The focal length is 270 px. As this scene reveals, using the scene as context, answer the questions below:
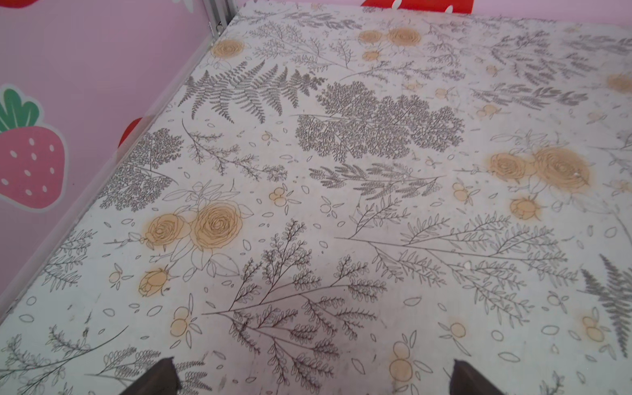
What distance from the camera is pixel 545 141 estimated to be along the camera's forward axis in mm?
229

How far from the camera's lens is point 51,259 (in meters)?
0.21

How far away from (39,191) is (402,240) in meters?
0.31

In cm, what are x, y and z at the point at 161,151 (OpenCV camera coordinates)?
(-14.5, -4.0, 26.2)

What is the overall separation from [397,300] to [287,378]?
79 millimetres

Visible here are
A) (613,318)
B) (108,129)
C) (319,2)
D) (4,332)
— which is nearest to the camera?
(613,318)

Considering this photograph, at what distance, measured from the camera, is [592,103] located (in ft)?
0.82

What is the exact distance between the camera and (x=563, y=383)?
13.8 centimetres

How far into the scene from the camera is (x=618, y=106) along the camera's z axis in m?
0.24

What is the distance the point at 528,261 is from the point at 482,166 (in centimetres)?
7.8

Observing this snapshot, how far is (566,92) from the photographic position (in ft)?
0.85

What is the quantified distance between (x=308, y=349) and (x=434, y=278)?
91 mm

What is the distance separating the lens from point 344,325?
6.43 inches

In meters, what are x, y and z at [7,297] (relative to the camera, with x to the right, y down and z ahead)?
(-0.247, 0.075, 0.217)

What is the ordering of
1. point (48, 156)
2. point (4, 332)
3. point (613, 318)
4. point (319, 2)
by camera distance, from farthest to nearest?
point (319, 2) → point (48, 156) → point (4, 332) → point (613, 318)

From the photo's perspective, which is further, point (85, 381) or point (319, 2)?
point (319, 2)

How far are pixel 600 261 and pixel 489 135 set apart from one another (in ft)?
0.38

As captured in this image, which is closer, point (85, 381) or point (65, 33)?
point (85, 381)

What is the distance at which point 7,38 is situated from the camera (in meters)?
0.22

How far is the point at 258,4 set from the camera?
41.8 centimetres

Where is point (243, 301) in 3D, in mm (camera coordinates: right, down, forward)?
(-48, 65, 177)

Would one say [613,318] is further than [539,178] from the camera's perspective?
No

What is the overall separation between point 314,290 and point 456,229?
109 millimetres
